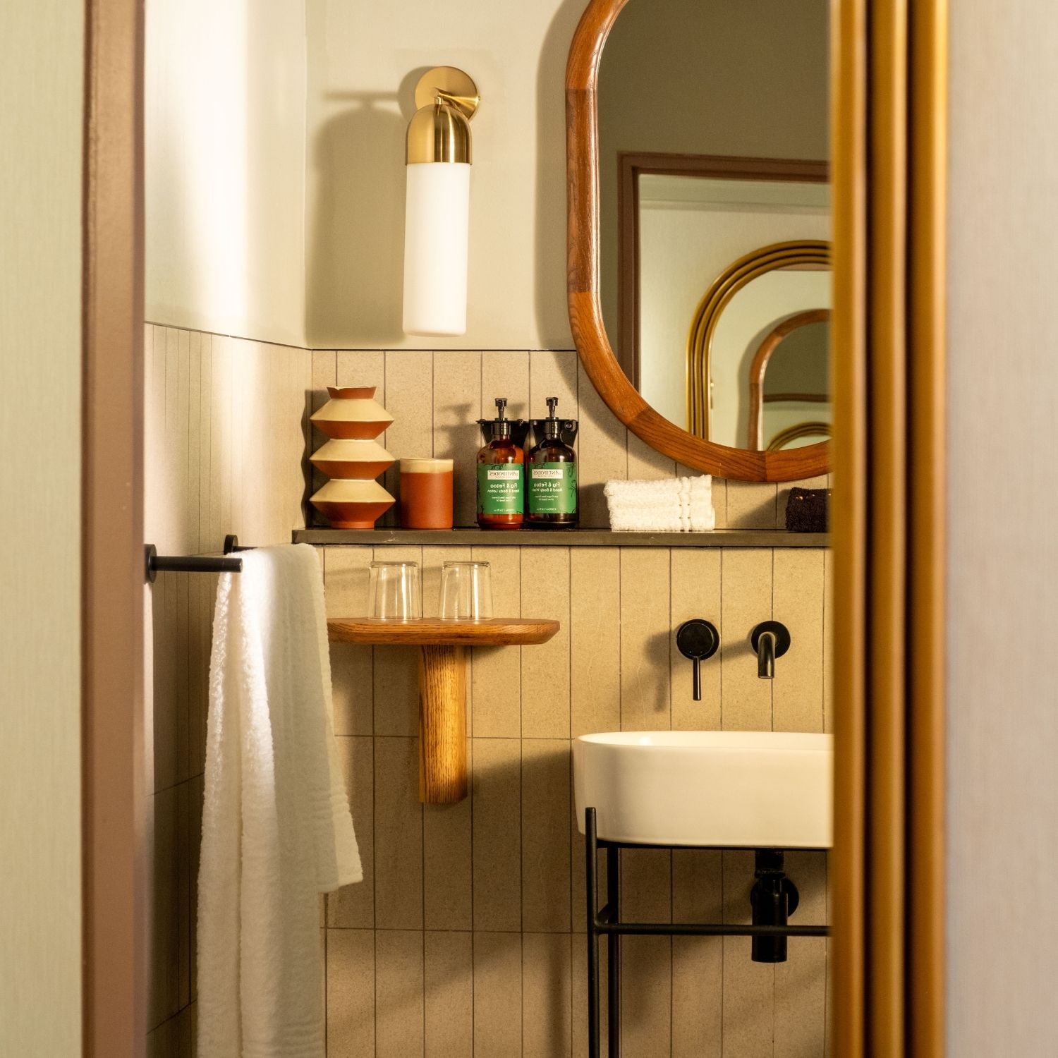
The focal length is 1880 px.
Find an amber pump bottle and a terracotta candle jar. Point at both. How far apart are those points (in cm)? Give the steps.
Amber pump bottle: at (501, 475), depth ≈ 283.3 cm
Terracotta candle jar: at (425, 493), depth ≈ 284.5 cm
Difference in the image plane ≈ 11.7 cm
Depth difference = 284.5 − 283.3 = 1.2 cm
Total distance = √(difference in the image plane² + depth difference²) = √(11.7² + 1.2²) = 11.8 cm
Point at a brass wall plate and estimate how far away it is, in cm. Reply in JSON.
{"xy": [448, 90], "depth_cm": 287.1}
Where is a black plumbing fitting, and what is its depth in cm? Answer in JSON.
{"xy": [771, 905], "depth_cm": 264.2}
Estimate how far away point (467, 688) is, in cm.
284.3
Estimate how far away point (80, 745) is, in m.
1.888
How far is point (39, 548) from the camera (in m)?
1.892
